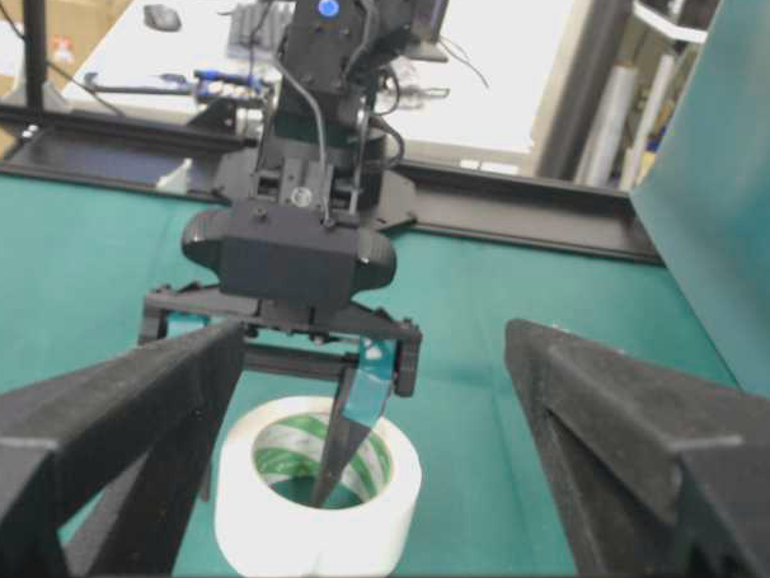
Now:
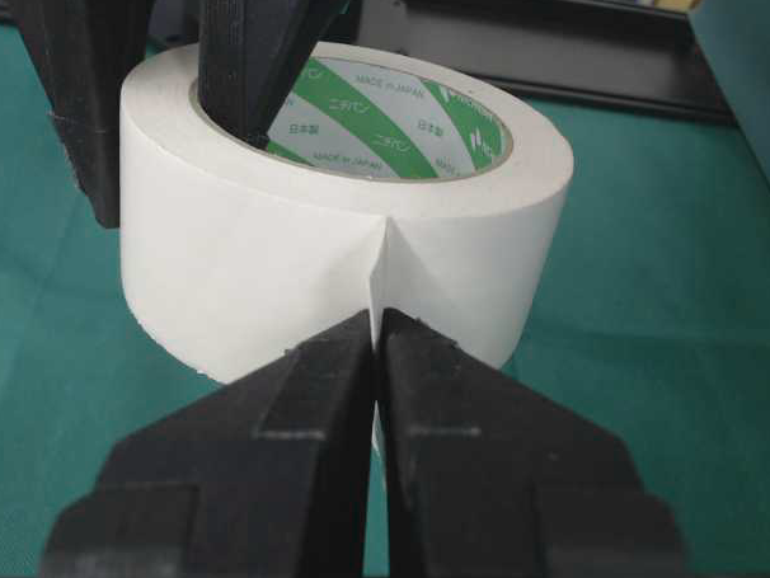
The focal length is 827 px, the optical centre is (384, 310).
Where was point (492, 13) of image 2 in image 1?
[480, 190]
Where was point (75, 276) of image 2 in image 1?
hidden
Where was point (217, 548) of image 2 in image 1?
on the gripper
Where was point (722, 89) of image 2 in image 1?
[656, 242]
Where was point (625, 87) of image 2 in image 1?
[582, 240]
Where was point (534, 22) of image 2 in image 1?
[512, 197]
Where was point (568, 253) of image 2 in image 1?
hidden
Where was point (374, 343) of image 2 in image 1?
moved
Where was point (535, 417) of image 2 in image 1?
on the gripper
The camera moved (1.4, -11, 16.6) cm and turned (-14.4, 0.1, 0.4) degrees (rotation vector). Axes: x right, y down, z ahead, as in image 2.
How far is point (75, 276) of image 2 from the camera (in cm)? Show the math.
Match in image 1: hidden, so can't triangulate
Depth by eye ≈ 41.2 cm
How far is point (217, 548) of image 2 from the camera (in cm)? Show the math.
Match in image 1: it moves with the camera, so can't triangulate
Depth by eye ≈ 7.7 cm
